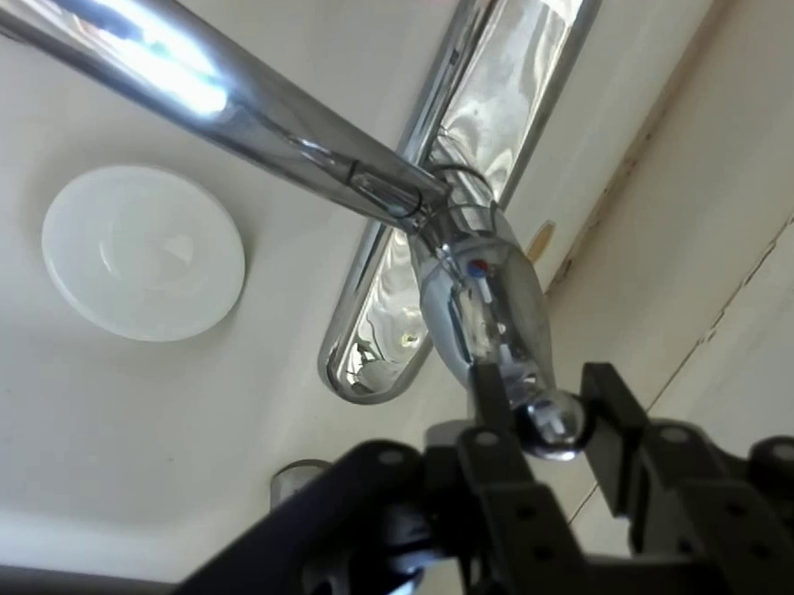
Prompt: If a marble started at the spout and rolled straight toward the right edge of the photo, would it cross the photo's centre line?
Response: yes

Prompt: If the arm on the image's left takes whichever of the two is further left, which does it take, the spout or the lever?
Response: the spout

